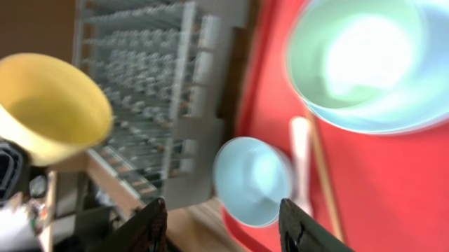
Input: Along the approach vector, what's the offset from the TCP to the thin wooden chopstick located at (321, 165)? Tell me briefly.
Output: Close to 16.2 centimetres.
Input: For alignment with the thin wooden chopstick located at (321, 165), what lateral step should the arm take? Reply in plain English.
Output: For the thin wooden chopstick located at (321, 165): 12.1 centimetres to the right.
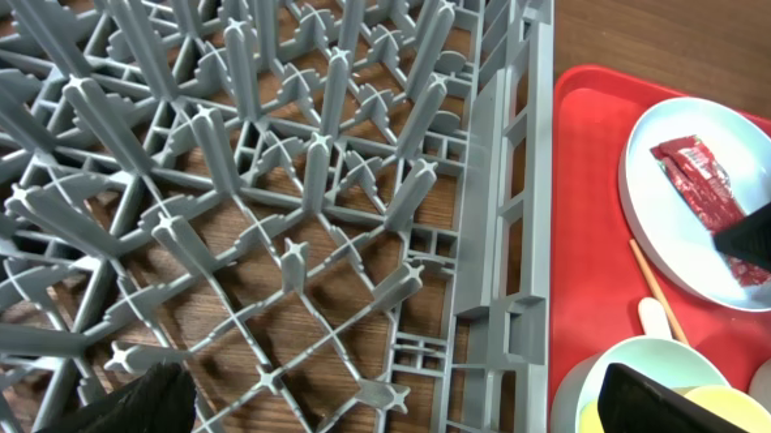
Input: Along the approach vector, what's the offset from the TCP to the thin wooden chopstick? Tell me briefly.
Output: Close to 19.2 centimetres.
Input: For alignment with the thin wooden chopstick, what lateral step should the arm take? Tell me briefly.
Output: For the thin wooden chopstick: 19.6 centimetres to the right.
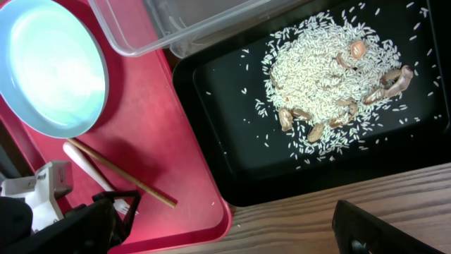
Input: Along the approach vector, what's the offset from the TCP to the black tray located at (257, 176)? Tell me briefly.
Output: Close to 17.6 centimetres.
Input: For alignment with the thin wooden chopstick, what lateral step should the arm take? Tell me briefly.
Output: For the thin wooden chopstick: 22.8 centimetres to the left.
